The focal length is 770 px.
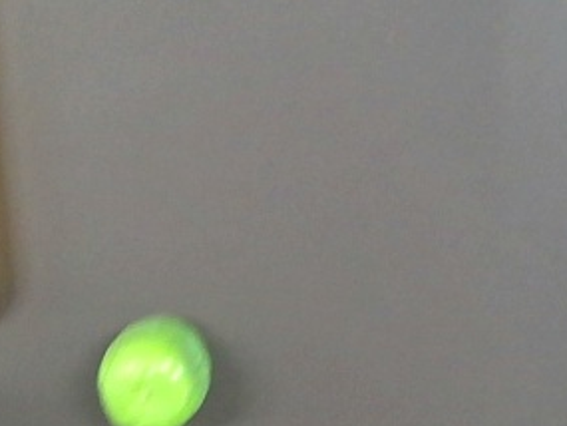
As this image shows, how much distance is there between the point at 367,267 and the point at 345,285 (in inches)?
0.78

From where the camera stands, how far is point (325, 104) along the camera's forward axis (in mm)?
529

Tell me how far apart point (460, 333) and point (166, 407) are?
8.44 inches

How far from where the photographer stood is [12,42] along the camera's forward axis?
1.726 feet

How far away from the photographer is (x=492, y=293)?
0.543m

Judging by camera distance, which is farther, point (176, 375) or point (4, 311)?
point (4, 311)

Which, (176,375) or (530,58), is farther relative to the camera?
(530,58)

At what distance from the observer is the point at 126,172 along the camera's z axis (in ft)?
1.756

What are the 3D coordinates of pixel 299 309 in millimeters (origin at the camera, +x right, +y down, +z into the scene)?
(11, 69, 545)

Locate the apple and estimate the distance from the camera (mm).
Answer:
(156,379), 484 mm

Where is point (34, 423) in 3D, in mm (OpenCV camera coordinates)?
(-184, 155, 555)

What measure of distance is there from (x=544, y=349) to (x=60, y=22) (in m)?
0.404

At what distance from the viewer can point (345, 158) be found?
533 millimetres

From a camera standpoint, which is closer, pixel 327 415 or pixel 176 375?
pixel 176 375

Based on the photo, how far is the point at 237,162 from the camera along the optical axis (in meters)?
0.534

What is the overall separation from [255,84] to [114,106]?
0.318 feet

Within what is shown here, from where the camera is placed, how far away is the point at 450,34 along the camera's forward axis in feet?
1.720

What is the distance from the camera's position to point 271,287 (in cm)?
54.3
